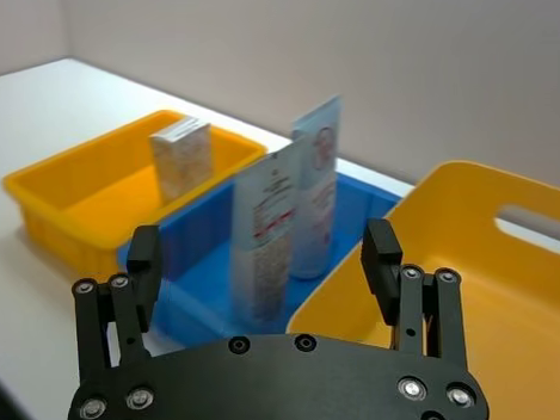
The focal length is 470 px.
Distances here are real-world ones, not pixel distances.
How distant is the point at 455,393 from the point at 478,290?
0.399 meters

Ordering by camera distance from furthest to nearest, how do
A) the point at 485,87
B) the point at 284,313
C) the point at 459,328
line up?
the point at 485,87 > the point at 284,313 > the point at 459,328

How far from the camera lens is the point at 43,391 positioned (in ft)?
1.244

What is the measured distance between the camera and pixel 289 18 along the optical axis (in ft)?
2.033

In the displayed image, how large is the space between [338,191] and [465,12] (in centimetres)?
22.2

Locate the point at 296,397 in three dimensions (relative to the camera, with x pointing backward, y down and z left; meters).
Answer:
(-0.110, 0.043, -0.004)

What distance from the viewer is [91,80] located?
89.7 cm

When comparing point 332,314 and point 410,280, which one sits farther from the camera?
point 332,314

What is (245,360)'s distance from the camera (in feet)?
0.389

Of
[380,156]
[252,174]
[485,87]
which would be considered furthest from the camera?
[380,156]

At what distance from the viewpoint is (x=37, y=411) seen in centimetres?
36.7

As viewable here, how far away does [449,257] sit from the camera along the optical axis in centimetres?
50.5

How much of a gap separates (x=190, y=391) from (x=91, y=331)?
0.150ft

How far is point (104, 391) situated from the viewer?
0.114 m

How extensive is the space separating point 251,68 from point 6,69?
56.9 cm

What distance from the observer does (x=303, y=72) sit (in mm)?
654

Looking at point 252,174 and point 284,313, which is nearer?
point 252,174

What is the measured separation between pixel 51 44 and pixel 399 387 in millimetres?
1085

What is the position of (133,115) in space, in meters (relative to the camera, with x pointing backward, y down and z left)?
(-0.792, -0.165, 0.256)

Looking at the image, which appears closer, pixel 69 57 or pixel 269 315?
pixel 269 315

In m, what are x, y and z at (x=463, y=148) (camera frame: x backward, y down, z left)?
(-0.560, -0.072, -0.214)

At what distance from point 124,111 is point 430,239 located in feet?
1.853

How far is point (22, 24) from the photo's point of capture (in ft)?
2.962
